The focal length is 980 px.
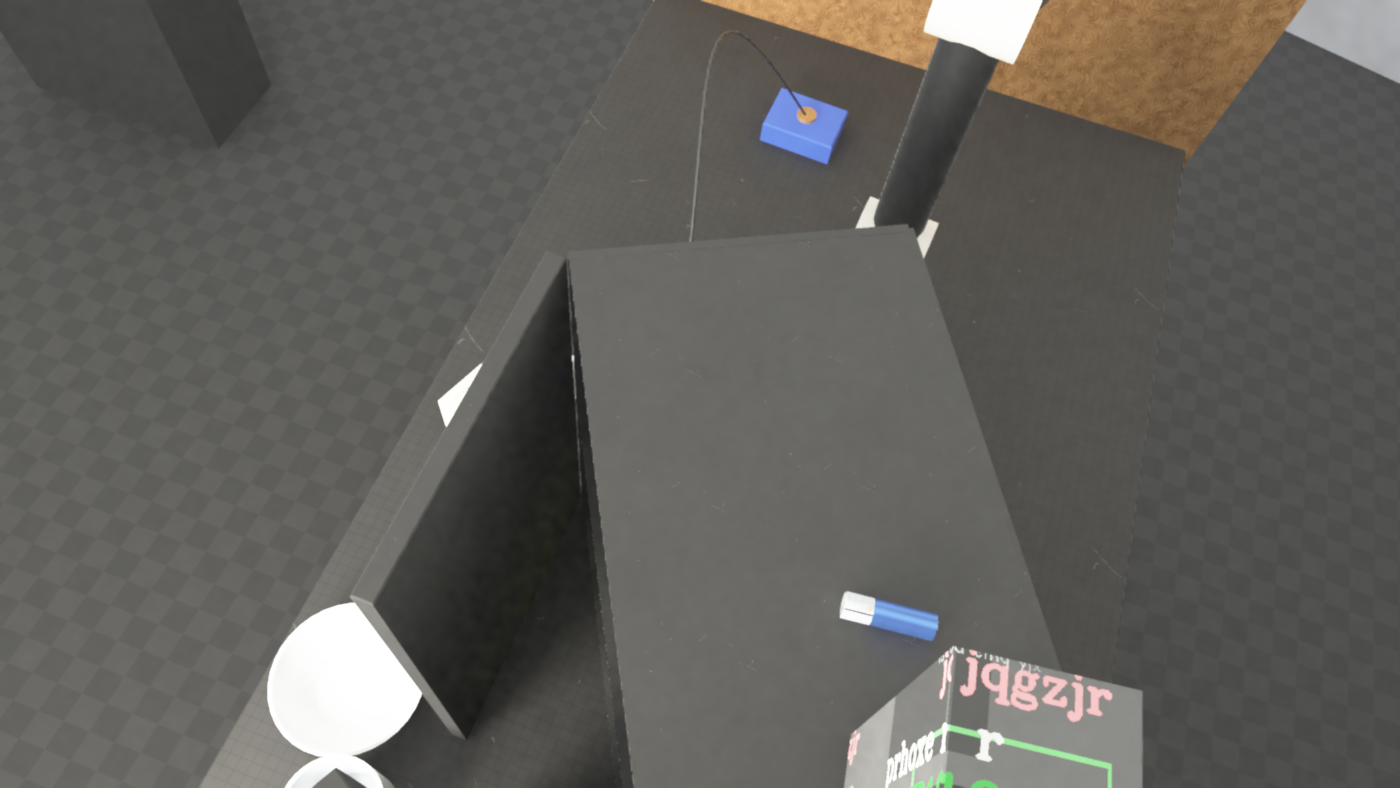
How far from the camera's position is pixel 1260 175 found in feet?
8.12

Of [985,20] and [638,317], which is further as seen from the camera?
[985,20]

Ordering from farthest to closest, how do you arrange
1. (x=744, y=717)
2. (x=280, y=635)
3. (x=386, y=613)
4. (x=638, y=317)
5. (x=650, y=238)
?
(x=280, y=635), (x=650, y=238), (x=638, y=317), (x=386, y=613), (x=744, y=717)

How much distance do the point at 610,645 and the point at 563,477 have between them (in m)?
0.19

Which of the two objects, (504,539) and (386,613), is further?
(504,539)

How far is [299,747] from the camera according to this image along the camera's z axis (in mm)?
805

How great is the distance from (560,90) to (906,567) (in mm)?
2106

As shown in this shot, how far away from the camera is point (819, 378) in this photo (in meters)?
0.60

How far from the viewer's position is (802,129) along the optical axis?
1.20 meters

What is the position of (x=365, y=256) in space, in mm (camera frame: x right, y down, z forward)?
(-726, -298, 2136)

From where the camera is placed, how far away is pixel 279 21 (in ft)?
8.07

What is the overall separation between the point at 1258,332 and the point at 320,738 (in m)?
2.16

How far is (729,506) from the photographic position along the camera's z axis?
556mm

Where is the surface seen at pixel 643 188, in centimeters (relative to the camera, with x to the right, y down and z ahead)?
(-6.7, -24.5, 117.4)

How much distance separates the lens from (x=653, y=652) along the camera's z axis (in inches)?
20.19

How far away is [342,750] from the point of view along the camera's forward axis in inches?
32.16

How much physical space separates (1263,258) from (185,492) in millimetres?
2412

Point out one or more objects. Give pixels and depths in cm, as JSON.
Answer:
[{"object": "bowl", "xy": [339, 686], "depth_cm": 86.6}]
